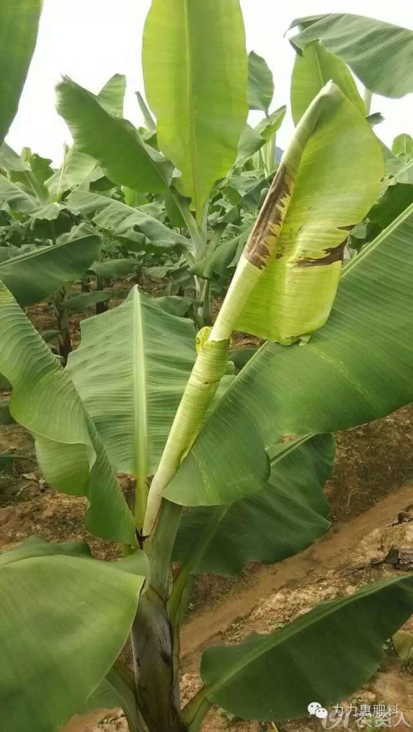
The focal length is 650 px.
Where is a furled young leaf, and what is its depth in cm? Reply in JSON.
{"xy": [315, 221], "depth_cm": 138.4}
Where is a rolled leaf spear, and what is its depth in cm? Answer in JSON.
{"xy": [234, 305], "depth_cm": 143.5}
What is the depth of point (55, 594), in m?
1.245
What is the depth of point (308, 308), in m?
1.459
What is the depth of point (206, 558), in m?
2.134
